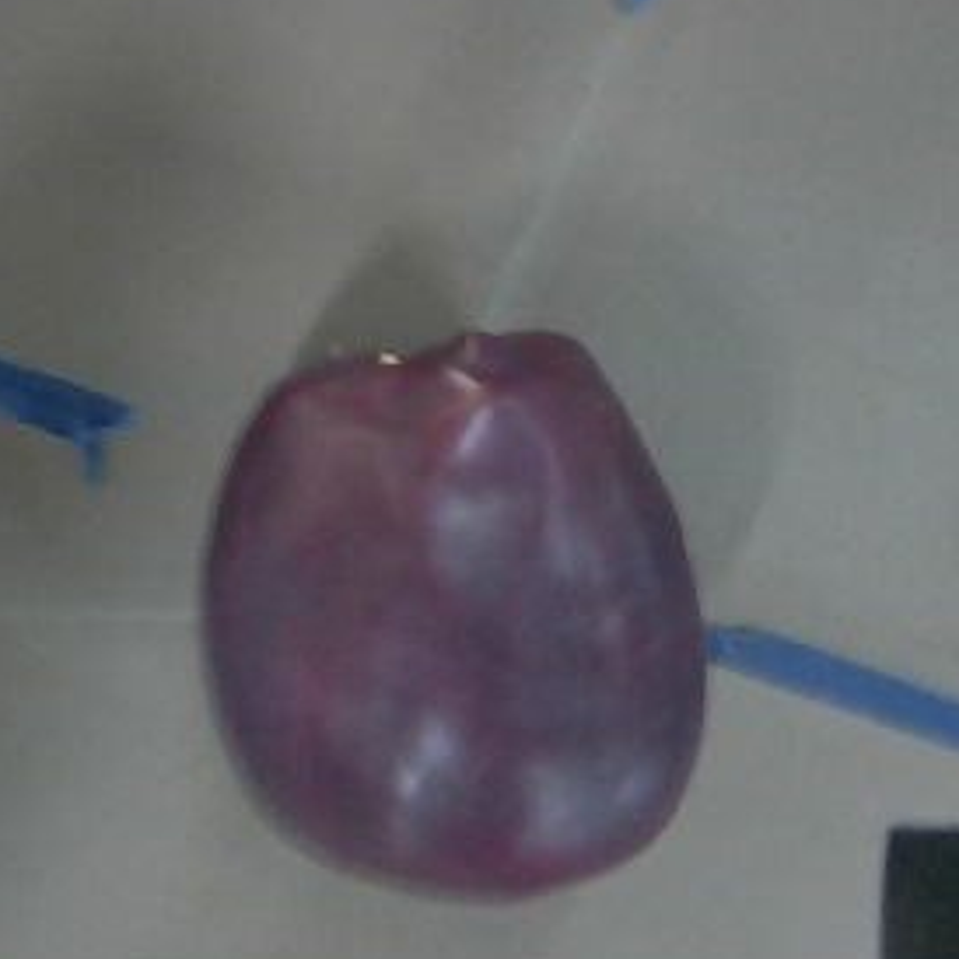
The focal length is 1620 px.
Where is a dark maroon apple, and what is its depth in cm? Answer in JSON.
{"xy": [446, 596], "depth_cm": 25.3}
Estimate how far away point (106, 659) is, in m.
0.309
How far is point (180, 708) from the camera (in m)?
0.314
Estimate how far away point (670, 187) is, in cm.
29.4
